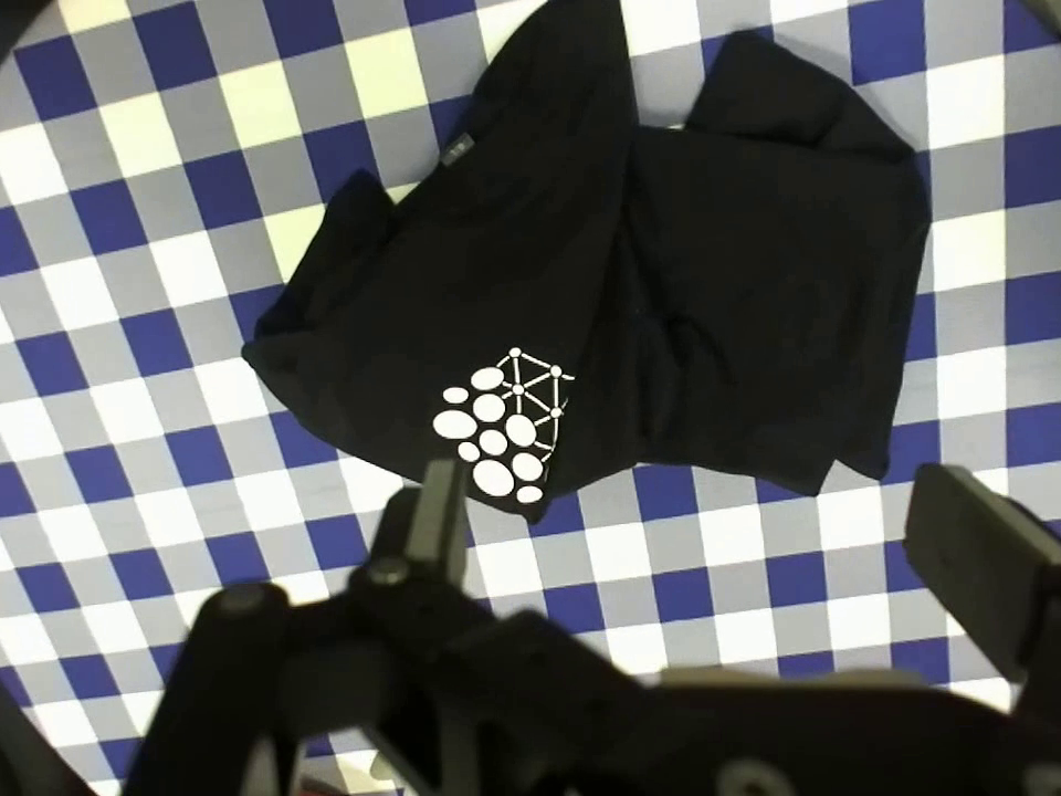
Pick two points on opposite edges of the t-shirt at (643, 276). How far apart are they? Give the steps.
Actual size ~ 37.2 cm
Endpoints: (330, 202), (905, 338)
Size in pixels = sqrt((905 - 330)**2 + (338 - 202)**2) = 591 px
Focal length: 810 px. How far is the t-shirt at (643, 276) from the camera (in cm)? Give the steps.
Depth = focal length * actual size / size in pixels = 810 * 37.2 / 591 = 51.0 cm
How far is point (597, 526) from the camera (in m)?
0.59
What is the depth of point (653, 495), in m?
0.58
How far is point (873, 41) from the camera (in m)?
0.46
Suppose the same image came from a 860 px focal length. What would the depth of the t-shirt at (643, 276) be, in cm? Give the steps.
Depth = focal length * actual size / size in pixels = 860 * 37.2 / 591 = 54.1 cm
